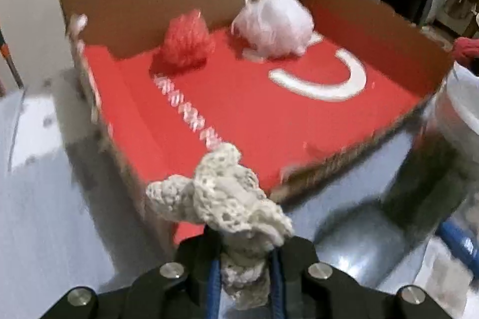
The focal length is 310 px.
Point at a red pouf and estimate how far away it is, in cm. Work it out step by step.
Pixel: (186, 46)
Endpoints: (160, 53), (209, 32)
Size in the image = sqrt((209 - 160)^2 + (53 - 32)^2) = 53 px
Real size: about 5.7 cm
Depth = focal length * real size / size in the image = 310 * 5.7 / 53 = 33.3 cm
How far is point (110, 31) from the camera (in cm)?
31.1
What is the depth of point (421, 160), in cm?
17.1
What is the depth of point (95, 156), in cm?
24.4
